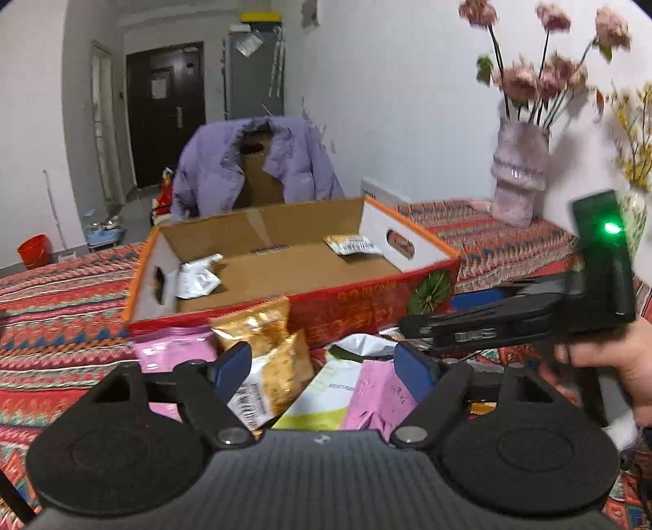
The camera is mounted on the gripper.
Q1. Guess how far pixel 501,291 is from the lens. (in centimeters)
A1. About 23.5 centimeters.

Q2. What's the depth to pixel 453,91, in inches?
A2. About 31.8 inches.

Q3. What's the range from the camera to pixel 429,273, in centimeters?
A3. About 28.6 centimeters.

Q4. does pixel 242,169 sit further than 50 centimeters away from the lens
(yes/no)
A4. Yes.

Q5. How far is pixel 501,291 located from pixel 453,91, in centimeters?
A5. About 88.1 centimeters.

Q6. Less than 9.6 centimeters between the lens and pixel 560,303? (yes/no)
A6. No.

